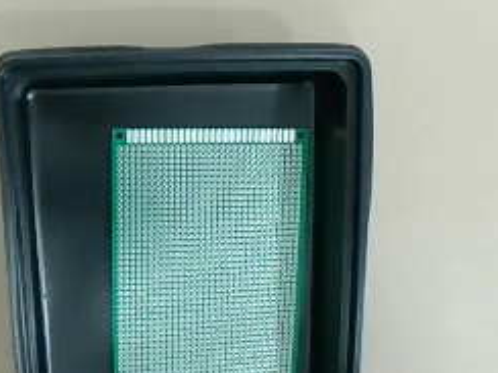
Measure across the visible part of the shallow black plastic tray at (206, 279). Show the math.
True size ~ 13.4 cm
Edge pixels: (10, 296), (362, 267)
Apparent size = sqrt((362 - 10)**2 + (296 - 267)**2) = 353 px
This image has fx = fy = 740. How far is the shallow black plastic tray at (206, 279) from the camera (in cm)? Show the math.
Depth = focal length * true size / apparent size = 740 * 13.4 / 353 = 28.1 cm
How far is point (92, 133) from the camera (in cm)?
27.7
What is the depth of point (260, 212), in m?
0.29
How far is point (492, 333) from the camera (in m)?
0.33
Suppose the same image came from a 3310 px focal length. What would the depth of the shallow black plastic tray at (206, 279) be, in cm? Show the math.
Depth = focal length * true size / apparent size = 3310 * 13.4 / 353 = 125.6 cm
